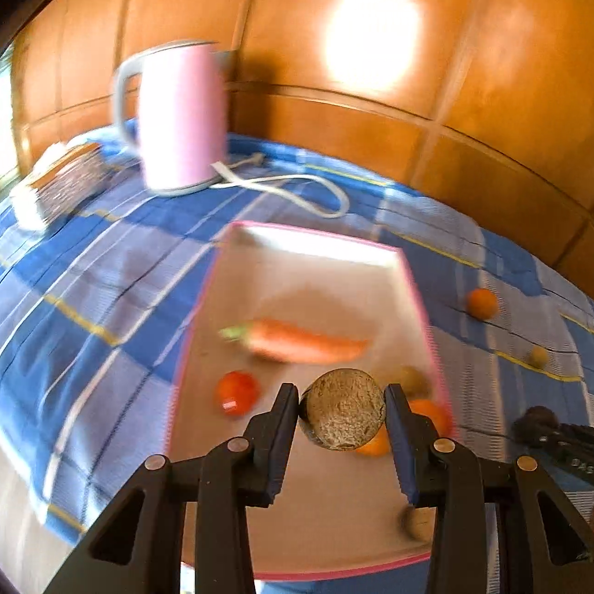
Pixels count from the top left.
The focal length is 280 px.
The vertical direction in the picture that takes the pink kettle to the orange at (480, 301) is down.
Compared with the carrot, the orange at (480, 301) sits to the right in the photo.
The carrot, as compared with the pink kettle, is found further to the right in the image.
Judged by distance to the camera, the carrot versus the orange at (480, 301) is closer.
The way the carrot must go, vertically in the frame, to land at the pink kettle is up.
